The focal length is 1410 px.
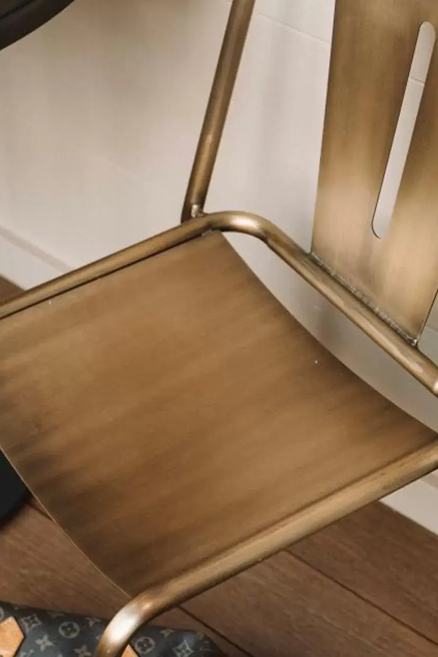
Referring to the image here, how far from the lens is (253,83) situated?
1643 millimetres

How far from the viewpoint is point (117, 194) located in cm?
193

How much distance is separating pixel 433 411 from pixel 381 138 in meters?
0.44

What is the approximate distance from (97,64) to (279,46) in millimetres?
330

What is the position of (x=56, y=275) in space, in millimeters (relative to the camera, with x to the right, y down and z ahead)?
(-248, -81, 2139)

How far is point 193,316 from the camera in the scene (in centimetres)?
147

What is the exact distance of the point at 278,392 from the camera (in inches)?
55.2

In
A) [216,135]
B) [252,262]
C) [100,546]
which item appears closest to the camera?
[100,546]

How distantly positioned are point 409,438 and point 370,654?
45 centimetres

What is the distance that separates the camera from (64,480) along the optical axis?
1.32 metres

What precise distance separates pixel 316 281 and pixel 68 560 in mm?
550

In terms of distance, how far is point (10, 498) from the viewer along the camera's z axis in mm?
1843

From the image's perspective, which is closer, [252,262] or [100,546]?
[100,546]

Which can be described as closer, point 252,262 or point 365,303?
point 365,303

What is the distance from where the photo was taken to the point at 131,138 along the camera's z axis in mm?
1853

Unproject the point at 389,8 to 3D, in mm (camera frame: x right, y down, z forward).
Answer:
(162, -304, 1335)

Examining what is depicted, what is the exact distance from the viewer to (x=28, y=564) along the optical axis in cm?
179

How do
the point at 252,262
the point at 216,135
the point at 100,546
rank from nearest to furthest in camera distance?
the point at 100,546, the point at 216,135, the point at 252,262

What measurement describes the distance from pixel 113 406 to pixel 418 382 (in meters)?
0.41

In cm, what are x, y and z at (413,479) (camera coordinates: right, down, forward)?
(17, 13, 126)

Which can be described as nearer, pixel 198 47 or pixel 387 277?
pixel 387 277

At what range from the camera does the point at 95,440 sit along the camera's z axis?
135 cm

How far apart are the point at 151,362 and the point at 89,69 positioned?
0.56m
